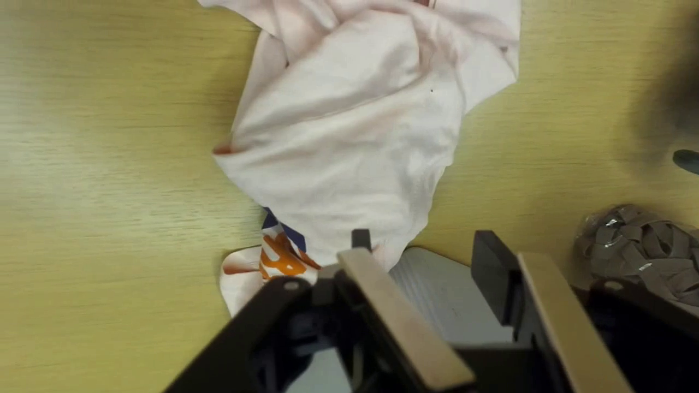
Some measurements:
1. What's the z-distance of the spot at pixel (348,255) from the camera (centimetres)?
Roughly 13.3 cm
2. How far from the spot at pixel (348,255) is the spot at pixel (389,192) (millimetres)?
Roughly 146 mm
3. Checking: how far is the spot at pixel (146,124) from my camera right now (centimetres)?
Roughly 26.2 cm
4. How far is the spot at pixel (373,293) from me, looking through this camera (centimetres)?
Roughly 10.6 cm
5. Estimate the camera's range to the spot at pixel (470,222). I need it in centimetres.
Roughly 36.8 cm
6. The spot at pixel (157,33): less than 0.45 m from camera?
Yes
